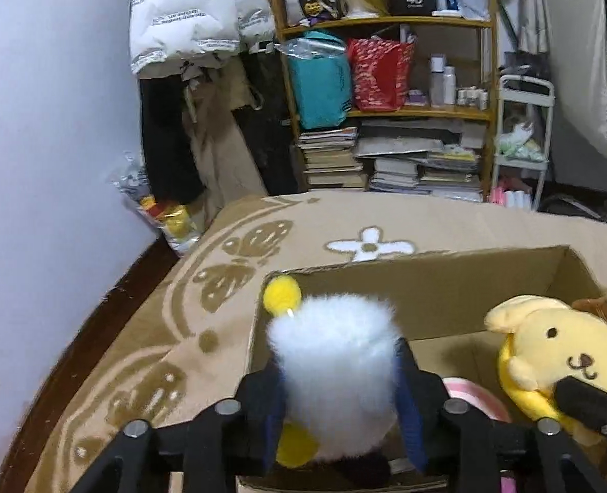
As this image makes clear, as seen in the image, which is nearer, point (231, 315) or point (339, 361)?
point (339, 361)

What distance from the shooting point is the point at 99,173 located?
3.072 feet

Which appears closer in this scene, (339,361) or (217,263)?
(339,361)

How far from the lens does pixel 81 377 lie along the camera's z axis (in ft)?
2.81

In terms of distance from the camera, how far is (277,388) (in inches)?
3.49

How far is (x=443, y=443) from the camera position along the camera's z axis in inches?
2.38

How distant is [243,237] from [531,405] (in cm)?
45.1

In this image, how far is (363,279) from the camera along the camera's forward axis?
0.22 m

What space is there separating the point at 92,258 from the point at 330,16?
114.5 cm

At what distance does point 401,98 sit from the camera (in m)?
0.92

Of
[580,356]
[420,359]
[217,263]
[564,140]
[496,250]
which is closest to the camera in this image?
[580,356]

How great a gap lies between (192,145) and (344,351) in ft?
3.41

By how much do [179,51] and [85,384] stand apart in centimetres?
70.8

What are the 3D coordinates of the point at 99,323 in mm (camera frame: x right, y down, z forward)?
(-769, 267, 970)

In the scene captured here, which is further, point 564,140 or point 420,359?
point 564,140

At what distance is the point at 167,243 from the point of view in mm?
1281

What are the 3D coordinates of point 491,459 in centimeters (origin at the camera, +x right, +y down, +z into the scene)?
(4.0, 4.6, 4.7)

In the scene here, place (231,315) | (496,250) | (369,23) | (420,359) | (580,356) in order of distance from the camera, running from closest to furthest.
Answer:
1. (580,356)
2. (496,250)
3. (420,359)
4. (231,315)
5. (369,23)

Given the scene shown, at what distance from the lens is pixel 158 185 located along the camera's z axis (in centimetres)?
97.4

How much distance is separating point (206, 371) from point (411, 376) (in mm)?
256

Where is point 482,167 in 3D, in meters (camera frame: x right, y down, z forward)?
(0.631, -0.296, 0.975)

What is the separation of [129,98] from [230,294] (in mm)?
1038

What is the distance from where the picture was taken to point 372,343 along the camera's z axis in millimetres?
100
